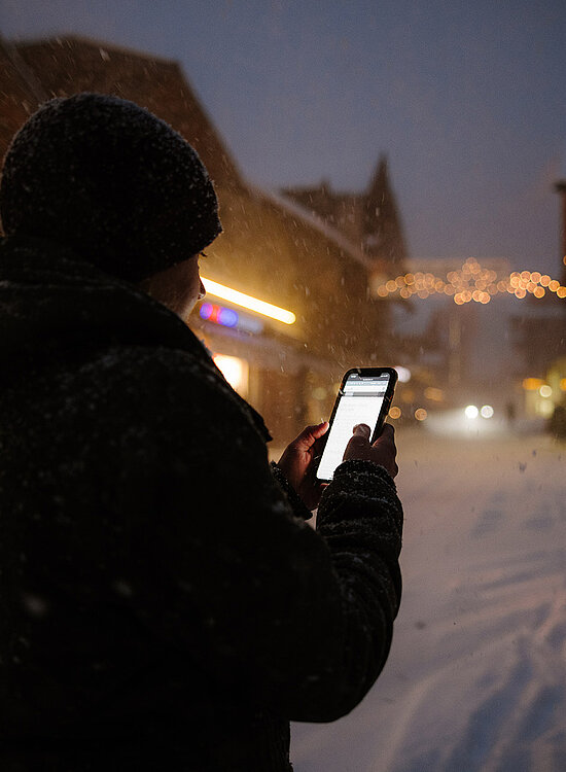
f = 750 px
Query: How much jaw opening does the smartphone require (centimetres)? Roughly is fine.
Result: Approx. 6cm.
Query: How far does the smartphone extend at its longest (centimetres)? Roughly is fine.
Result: Approx. 14cm.
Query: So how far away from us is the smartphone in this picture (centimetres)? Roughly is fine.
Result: Approx. 82cm.
